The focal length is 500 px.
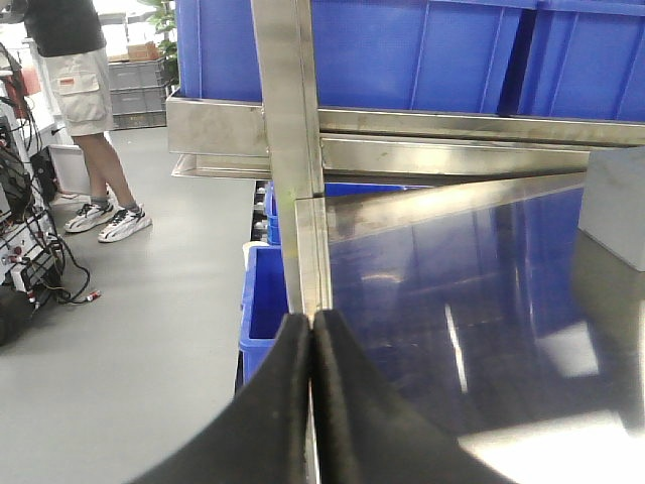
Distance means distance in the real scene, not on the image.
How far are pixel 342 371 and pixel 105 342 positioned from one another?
5.934 feet

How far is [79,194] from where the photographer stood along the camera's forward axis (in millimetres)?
2936

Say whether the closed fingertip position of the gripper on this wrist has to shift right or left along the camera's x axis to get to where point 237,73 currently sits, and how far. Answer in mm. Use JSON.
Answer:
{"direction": "left", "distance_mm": 100}

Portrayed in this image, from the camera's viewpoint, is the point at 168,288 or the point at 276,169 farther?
the point at 168,288

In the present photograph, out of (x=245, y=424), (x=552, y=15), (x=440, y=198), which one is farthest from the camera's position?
(x=552, y=15)

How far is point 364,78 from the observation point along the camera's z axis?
0.68 meters

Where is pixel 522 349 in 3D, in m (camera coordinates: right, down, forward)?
(0.146, 0.089, 0.351)

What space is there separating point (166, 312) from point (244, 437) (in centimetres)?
187.9

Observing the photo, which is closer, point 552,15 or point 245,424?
point 245,424

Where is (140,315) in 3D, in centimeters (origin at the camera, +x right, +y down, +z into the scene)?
(-62.5, 34.5, 183.7)

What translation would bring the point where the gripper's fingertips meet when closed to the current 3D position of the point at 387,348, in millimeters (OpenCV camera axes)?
(53, 60, 235)

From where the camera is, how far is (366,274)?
45.4cm

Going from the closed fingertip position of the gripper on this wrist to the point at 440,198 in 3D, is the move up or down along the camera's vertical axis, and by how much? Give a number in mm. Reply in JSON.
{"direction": "up", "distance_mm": 57}

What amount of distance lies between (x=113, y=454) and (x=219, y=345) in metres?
0.46

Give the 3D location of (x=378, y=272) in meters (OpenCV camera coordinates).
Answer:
(0.061, 0.048, 0.456)

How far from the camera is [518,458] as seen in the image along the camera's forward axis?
0.27 m

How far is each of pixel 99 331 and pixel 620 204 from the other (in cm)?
171.2

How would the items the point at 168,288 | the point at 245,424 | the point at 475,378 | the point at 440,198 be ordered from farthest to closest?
the point at 168,288 → the point at 440,198 → the point at 475,378 → the point at 245,424

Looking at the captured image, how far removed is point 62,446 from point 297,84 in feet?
4.01

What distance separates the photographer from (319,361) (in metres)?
0.10

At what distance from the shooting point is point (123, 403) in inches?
57.04

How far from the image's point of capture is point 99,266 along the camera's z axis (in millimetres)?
2185

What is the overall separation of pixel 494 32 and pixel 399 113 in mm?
165

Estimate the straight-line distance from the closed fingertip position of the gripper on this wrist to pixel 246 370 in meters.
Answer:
0.81

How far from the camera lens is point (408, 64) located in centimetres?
67.1

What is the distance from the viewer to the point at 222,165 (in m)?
0.69

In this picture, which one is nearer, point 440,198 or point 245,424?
point 245,424
